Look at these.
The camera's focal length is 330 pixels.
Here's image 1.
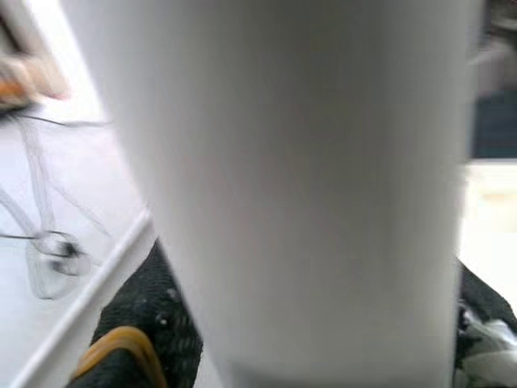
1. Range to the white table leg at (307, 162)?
5.9 centimeters, roughly.
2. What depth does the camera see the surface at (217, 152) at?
Roughly 7.9 centimeters.
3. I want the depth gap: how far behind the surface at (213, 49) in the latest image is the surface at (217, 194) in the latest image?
Roughly 3.2 centimeters.
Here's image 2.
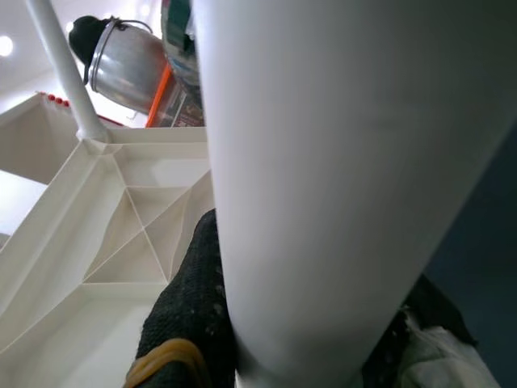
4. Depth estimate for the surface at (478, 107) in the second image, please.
6.3 centimeters.
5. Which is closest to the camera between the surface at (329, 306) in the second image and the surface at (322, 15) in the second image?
Going with the surface at (322, 15) in the second image.
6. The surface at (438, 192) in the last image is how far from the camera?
Looks like 6.3 centimeters.
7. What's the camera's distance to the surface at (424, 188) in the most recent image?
The camera is 6.2 centimeters from the surface at (424, 188) in the most recent image.
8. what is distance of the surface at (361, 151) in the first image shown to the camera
Roughly 5.9 centimeters.
